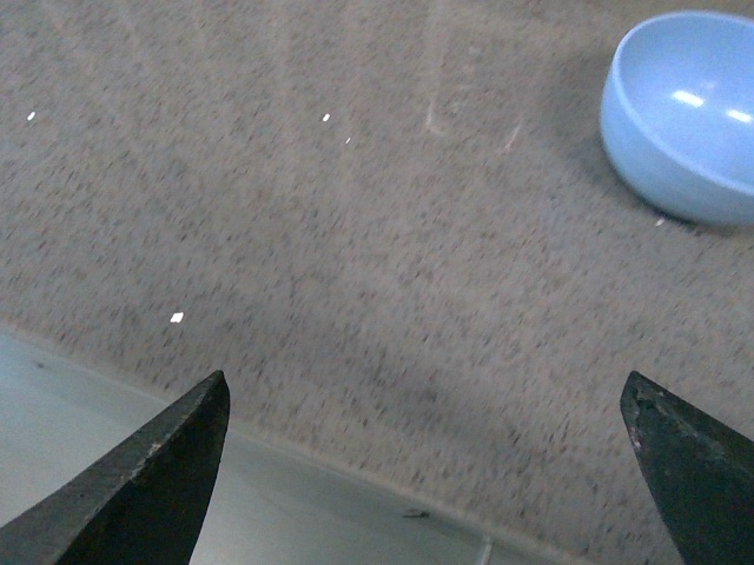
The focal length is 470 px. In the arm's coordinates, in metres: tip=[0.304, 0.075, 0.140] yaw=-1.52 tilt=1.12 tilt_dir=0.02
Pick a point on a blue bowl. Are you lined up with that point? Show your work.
Blue bowl: at (676, 118)
Where the gripper would land if lowered straight down: (376, 495)
Offset right in the picture ≈ 0.191 m
Offset up in the picture ≈ 0.224 m
Picture right, in the arm's axes = (cos(yaw), sin(yaw)) = (cos(-1.52), sin(-1.52)) = (0.051, -0.999)
Picture up, in the arm's axes = (-sin(yaw), cos(yaw)) = (0.999, 0.051)
Move = offset right · picture right + offset up · picture up = 0.191 · (0.051, -0.999) + 0.224 · (0.999, 0.051) = (0.234, -0.179) m
Goal = tip + move = (0.304, 0.075) + (0.234, -0.179) = (0.538, -0.104) m
Length of the move = √(0.234² + (-0.179)²) = 0.295 m
Lined up (within 0.02 m)? 0.295 ≥ 0.02, so no
